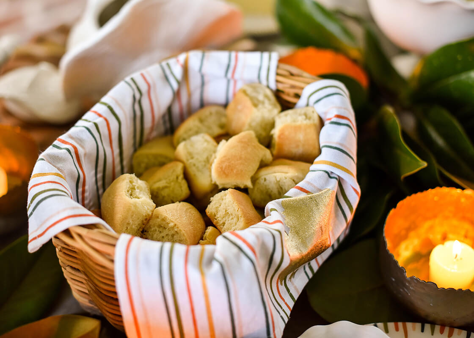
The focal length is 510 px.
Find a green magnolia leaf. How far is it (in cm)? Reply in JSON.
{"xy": [354, 288], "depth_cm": 45.5}
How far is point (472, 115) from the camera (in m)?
0.544
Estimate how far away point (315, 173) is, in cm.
40.9
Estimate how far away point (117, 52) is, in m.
0.559
